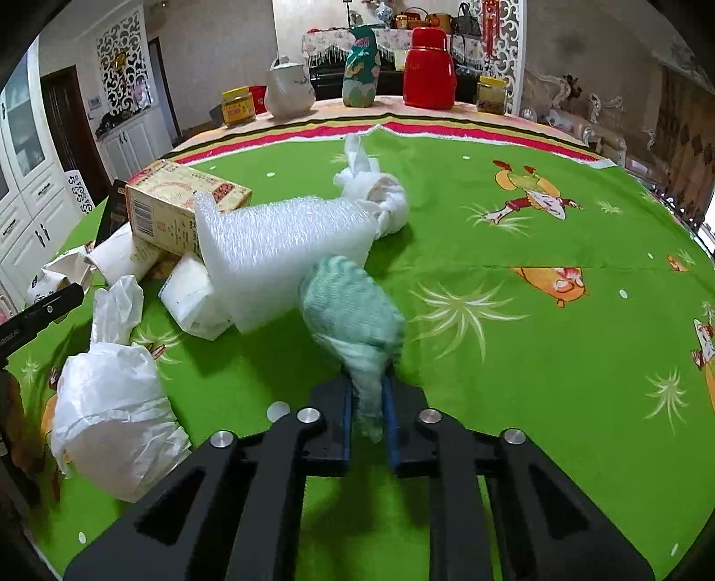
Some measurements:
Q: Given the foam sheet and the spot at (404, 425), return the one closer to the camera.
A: The spot at (404, 425).
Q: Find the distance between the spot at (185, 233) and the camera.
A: Approximately 163 millimetres.
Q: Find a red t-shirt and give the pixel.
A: I don't see a red t-shirt.
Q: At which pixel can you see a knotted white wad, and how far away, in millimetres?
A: (380, 192), 181 millimetres
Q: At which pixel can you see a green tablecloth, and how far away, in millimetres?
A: (536, 357), 132 millimetres
